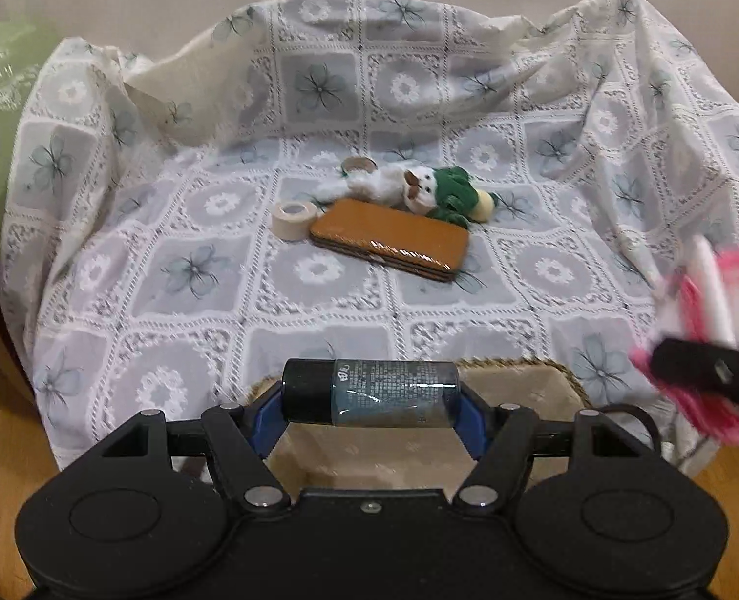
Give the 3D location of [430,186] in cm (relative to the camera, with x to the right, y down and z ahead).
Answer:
(6.3, -11.8, 36.1)

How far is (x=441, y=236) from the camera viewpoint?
0.350 metres

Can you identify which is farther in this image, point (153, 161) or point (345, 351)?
point (153, 161)

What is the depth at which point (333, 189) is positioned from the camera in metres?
0.398

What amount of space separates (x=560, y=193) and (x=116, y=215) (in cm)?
60.9

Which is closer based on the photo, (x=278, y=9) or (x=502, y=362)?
(x=502, y=362)

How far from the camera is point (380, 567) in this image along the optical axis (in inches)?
1.72

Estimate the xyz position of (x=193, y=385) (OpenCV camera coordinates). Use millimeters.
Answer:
(-126, 61, 235)

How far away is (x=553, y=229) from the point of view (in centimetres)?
40.8

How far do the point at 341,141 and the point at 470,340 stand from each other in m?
0.385

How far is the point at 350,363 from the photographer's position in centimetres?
13.7

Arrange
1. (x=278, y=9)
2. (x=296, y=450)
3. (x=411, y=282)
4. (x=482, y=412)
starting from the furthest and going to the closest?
(x=278, y=9), (x=411, y=282), (x=296, y=450), (x=482, y=412)

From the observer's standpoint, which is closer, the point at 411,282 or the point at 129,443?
the point at 129,443

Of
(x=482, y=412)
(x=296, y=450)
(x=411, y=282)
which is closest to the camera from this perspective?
(x=482, y=412)

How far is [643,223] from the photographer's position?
1.243ft

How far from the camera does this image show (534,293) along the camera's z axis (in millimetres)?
318

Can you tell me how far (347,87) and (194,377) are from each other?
0.415 m

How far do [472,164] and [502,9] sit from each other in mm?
269

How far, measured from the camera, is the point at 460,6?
398 millimetres

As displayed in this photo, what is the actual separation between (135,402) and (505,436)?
0.847 ft

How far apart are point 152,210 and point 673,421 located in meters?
0.657

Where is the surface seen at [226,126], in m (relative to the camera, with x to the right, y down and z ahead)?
(-0.221, -0.269, 0.489)

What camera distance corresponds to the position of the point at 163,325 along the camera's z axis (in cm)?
26.8
